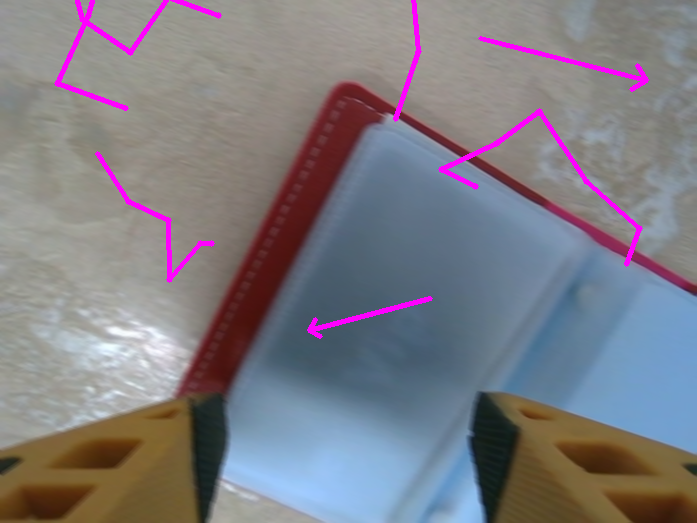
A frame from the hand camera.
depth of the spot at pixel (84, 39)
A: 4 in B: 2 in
A
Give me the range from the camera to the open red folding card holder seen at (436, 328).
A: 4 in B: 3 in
A
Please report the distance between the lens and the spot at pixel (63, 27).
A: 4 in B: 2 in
A
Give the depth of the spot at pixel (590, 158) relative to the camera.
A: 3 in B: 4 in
B
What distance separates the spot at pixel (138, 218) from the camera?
4 in
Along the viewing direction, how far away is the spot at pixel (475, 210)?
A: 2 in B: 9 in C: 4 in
C
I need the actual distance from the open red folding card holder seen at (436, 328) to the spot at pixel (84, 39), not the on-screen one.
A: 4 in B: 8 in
A
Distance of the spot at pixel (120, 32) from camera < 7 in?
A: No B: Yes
B
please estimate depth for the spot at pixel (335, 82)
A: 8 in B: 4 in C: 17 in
B
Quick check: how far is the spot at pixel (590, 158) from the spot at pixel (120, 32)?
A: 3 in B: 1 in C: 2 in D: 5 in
D
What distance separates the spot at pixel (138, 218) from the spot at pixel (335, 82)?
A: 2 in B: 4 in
A
